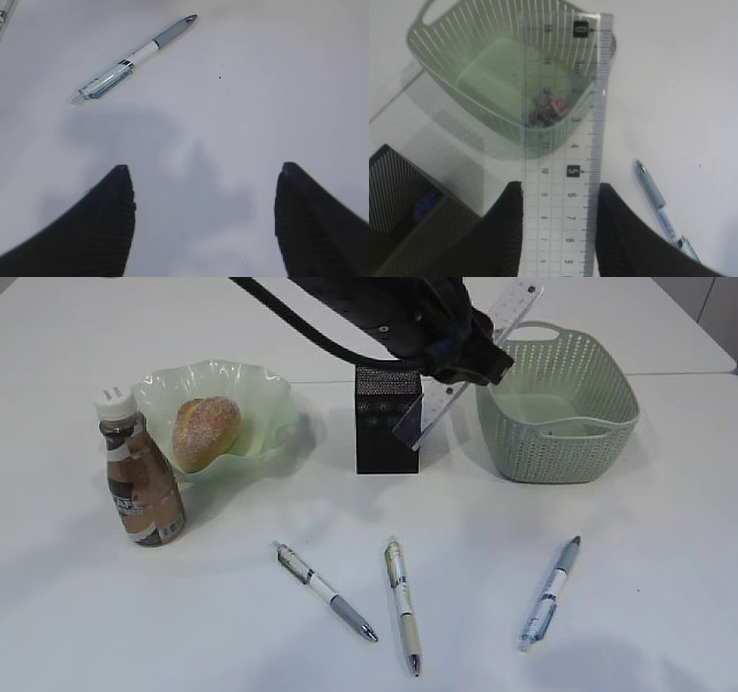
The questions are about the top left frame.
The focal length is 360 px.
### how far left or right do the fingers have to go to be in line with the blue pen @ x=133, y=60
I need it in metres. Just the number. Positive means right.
-0.060

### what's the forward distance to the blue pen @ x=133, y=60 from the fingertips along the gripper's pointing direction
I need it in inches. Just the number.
8.7

